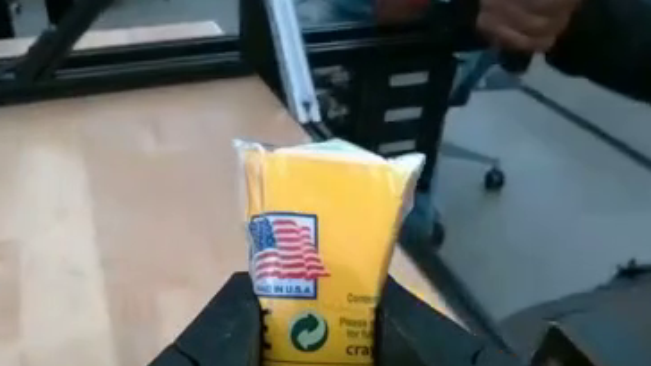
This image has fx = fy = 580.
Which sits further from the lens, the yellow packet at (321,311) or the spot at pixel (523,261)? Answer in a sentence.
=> Given the spot at pixel (523,261) and the yellow packet at (321,311), the farther one from the lens is the spot at pixel (523,261).
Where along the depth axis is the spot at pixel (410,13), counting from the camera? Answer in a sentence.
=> The spot at pixel (410,13) has a depth from the camera of 67.1 cm.
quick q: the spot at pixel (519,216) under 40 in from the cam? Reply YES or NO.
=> NO.
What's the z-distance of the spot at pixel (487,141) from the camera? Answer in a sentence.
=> From the lens, the spot at pixel (487,141) is about 226.3 cm away.
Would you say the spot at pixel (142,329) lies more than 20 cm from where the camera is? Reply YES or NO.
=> YES.
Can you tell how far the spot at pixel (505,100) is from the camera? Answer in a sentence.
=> The distance between the lens and the spot at pixel (505,100) is 257.8 cm.
